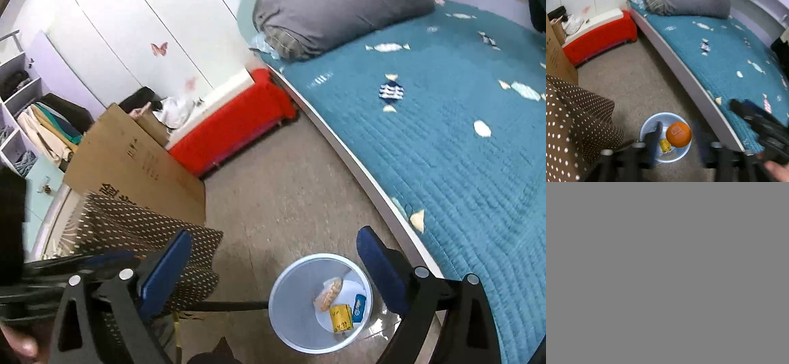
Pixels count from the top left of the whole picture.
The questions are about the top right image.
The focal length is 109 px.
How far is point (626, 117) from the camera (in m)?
0.730
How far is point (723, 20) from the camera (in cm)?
86.4
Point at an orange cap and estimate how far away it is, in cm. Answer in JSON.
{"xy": [678, 134], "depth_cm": 10.0}
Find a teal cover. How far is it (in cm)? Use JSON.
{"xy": [738, 63], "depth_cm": 55.1}
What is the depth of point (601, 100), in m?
0.285
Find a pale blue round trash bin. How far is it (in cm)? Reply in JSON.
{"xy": [644, 130], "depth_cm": 49.4}
